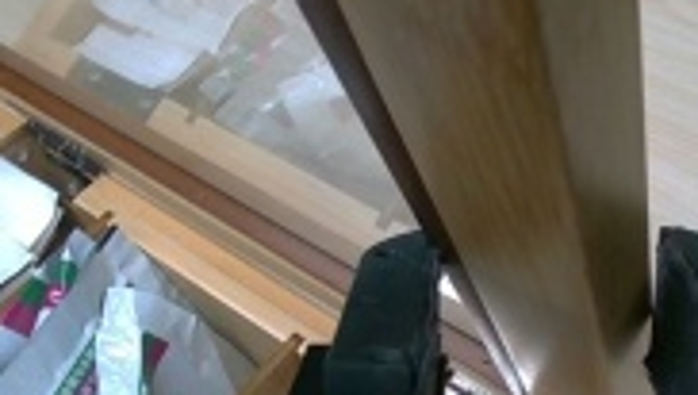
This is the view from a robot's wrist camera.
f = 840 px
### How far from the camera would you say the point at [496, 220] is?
8.5 cm

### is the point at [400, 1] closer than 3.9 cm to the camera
No

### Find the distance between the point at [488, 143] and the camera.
7.4 cm

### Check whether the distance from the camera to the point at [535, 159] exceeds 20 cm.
No

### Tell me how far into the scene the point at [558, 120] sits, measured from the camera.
6.5 cm

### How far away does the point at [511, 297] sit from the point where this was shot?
9.6 cm

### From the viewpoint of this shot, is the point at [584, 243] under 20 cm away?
Yes

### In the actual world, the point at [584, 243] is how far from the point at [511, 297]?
2.1 cm

